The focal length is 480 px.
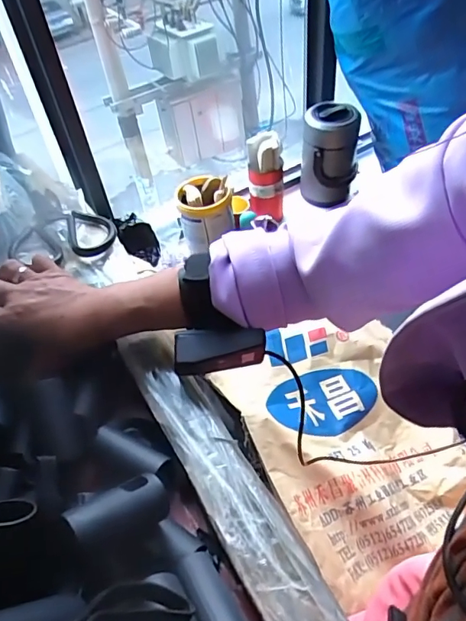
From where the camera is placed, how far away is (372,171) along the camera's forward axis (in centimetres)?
151.5

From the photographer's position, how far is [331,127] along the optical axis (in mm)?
1162

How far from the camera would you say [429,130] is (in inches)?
42.16

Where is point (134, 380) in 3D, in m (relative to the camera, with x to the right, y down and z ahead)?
(-0.082, 0.059, 0.403)

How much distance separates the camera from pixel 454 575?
32.5 centimetres

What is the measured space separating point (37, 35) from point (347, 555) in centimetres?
106.0

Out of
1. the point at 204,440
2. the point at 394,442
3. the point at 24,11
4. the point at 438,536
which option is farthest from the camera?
the point at 394,442

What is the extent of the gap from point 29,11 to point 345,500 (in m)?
1.009

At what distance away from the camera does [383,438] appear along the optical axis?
1021 mm

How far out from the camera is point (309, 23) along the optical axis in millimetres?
1156

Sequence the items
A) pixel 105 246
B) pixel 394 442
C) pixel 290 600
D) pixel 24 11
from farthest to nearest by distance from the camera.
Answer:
pixel 394 442 → pixel 24 11 → pixel 105 246 → pixel 290 600

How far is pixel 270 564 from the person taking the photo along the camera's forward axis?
0.977ft

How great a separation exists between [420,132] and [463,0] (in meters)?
0.258

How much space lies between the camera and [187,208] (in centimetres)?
107.4

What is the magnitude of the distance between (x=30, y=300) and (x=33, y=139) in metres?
0.769

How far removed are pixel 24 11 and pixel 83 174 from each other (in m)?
0.359

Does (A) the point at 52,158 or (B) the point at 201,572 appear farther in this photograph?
(A) the point at 52,158

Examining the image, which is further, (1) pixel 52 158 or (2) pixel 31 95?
(1) pixel 52 158

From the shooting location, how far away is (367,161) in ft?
4.946

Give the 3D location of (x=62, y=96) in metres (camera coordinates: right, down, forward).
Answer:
(-0.345, -0.432, 0.969)

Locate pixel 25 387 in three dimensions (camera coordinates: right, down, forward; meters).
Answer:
(-0.173, 0.064, 0.400)

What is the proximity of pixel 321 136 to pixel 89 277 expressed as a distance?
0.900 m

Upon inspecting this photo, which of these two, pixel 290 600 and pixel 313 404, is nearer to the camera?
pixel 290 600
